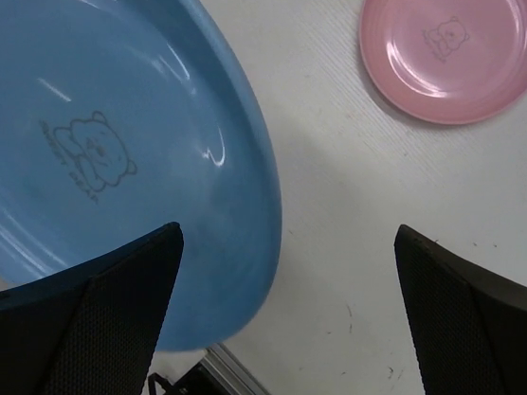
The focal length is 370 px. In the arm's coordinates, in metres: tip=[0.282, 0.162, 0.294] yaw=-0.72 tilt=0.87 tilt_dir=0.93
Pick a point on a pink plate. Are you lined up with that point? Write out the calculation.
Pink plate: at (455, 38)
Where the gripper would land if lowered straight down: (321, 199)
Error right in the picture ≈ 0.148 m
Error up in the picture ≈ 0.179 m
Picture right, in the arm's axes = (cos(yaw), sin(yaw)) = (cos(-0.72), sin(-0.72)) = (0.752, -0.659)
Picture up, in the arm's axes = (-sin(yaw), cos(yaw)) = (0.659, 0.752)
Move = error right × picture right + error up × picture up = 0.148 × (0.752, -0.659) + 0.179 × (0.659, 0.752) = (0.229, 0.037) m
New position = tip + move = (0.282, 0.162) + (0.229, 0.037) = (0.511, 0.199) m
Length of the move = √(0.229² + 0.037²) = 0.232 m
Lined up (within 0.02 m)? 0.232 ≥ 0.02, so no
